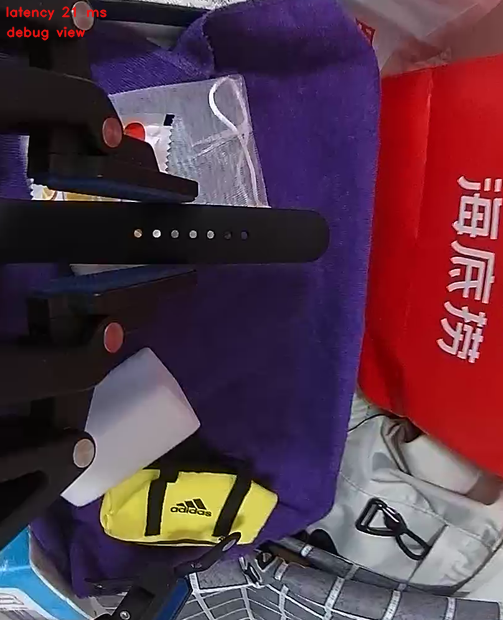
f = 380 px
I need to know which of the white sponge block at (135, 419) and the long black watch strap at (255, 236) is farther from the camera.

Of the white sponge block at (135, 419) and the long black watch strap at (255, 236), the one sitting further away is the white sponge block.

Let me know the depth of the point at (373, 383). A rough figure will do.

Along the camera's viewing axis, the point at (373, 383) is 255 millimetres out.

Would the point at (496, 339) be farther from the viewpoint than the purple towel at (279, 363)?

No

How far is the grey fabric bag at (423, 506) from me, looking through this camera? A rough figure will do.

The photo places the grey fabric bag at (423, 506) at a depth of 243 millimetres.

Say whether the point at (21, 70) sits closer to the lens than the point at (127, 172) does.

Yes

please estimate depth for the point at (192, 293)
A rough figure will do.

In this image, the depth of the point at (192, 293) is roughly 203 millimetres.

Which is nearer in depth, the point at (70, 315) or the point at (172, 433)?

Between the point at (70, 315) and the point at (172, 433), the one that comes first in depth is the point at (70, 315).

